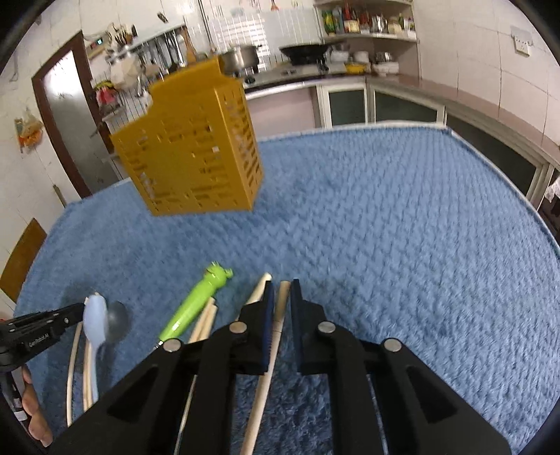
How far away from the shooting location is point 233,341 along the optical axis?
0.071 metres

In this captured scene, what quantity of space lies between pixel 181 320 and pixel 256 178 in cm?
17.6

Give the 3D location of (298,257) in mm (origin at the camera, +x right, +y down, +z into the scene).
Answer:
(14, 23, 175)

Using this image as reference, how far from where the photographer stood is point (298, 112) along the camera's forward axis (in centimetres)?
106.5

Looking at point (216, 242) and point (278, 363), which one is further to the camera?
point (216, 242)

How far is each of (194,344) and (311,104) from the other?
1248 mm

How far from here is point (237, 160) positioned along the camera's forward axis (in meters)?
0.194

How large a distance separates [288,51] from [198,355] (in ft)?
4.644

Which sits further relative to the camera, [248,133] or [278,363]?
[248,133]

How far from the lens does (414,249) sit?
6.18 inches

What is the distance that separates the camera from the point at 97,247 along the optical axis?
244 millimetres

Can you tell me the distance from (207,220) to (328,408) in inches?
8.37

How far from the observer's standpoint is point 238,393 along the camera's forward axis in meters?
0.105

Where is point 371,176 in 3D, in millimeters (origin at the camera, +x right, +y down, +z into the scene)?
(109, -64, 238)

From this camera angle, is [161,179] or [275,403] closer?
[275,403]

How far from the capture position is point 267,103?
97.4cm

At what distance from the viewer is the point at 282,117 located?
1.060m
